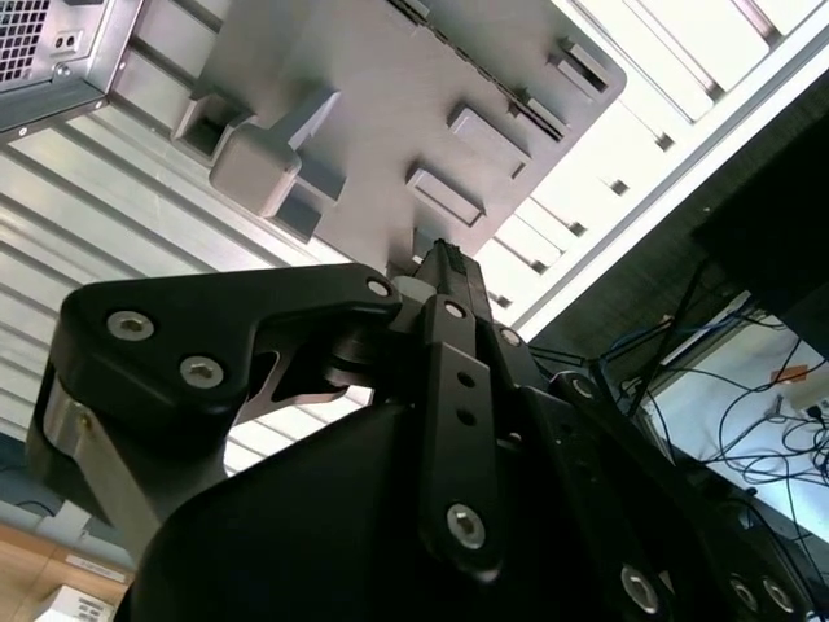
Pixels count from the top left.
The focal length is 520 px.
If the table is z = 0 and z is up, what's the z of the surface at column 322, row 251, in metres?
Its height is 0.000 m.

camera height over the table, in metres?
It's 0.340 m up.

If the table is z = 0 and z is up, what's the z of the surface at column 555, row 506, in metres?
It's 0.292 m up.

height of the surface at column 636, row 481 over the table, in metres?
Its height is 0.279 m.

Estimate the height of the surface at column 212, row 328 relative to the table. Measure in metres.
Its height is 0.273 m.

